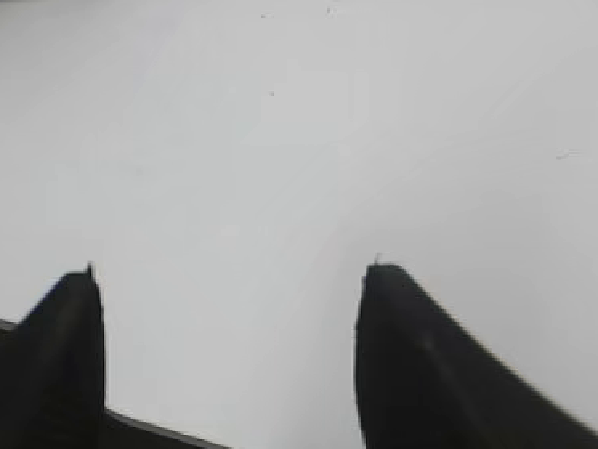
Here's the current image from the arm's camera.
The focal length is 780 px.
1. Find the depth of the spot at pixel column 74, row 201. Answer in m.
Around 0.37 m.
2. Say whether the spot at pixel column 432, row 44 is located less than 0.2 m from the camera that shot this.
Nope.
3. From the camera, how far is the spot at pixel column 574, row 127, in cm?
Around 39 cm.
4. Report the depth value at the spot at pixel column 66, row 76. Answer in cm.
Around 41 cm.
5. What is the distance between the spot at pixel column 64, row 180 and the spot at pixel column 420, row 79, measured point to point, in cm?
Around 19 cm.
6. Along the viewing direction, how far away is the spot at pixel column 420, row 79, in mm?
Around 403 mm.
